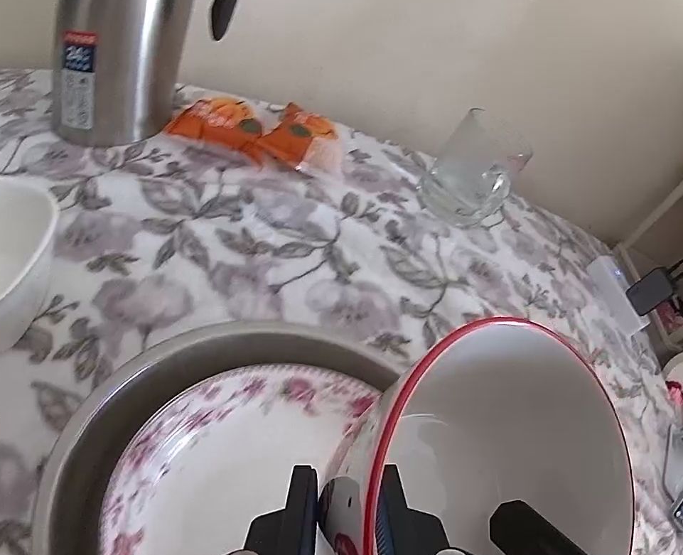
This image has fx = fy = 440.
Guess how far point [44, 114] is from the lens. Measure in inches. 14.4 inches, roughly.
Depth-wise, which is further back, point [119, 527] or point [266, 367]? Point [266, 367] is further.
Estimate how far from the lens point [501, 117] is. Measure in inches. It's roughly 21.7 inches from the lens.
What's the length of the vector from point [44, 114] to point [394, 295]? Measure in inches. Just about 16.1 inches.
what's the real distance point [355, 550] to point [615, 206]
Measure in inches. The distance is about 30.2 inches.
